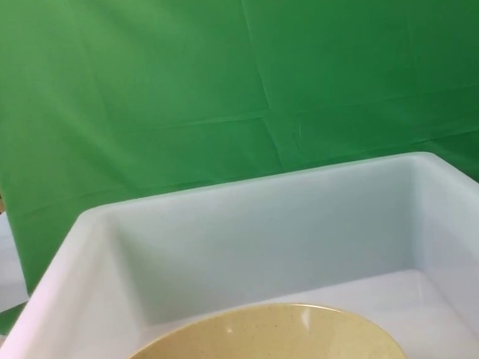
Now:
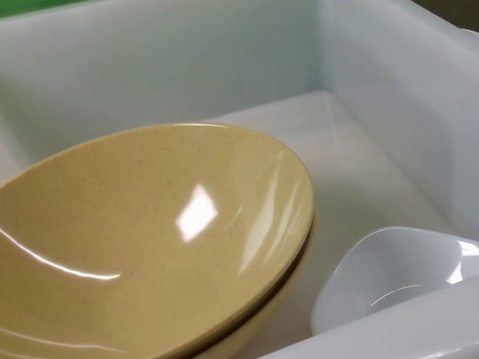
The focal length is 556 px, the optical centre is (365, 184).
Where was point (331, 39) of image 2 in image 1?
[426, 225]
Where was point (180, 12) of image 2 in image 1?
[295, 197]
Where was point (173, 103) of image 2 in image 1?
[277, 276]
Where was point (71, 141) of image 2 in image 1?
[183, 306]
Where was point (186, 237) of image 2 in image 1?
out of view
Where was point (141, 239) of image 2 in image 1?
out of view
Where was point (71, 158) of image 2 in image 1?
[195, 330]
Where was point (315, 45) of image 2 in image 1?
[410, 228]
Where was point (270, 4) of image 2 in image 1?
[373, 192]
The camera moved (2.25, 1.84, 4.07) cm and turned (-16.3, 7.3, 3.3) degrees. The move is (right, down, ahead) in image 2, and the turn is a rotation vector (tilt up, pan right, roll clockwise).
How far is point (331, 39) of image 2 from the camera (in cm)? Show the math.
In image 1: (426, 225)
Lens distortion: small
Without the rotation = (426, 225) rotated by (16.3, -7.3, -3.3) degrees = (353, 63)
Disparity in y = 63 - 39 = 24 px
Pixels from centre = 63 - 184 = -121 px
Depth = (focal length * move down - pixels from centre * move ahead) / disparity = (556 * 1.84 - (-121) * 4.07) / 24 = (1023.04 - (-492.47)) / 24 = 1515.51 / 24 = 63.1 cm
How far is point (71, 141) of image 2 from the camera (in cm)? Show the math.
In image 1: (183, 306)
Lens distortion: small
Without the rotation = (183, 306) rotated by (16.3, -7.3, -3.3) degrees = (109, 160)
Disparity in x = 109 - 71 = 38 px
Pixels from centre = 109 - 365 = -256 px
Depth = (focal length * move right - pixels from centre * move ahead) / disparity = (556 * 2.25 - (-256) * 4.07) / 38 = (1251 - (-1041.92)) / 38 = 2292.92 / 38 = 60.3 cm
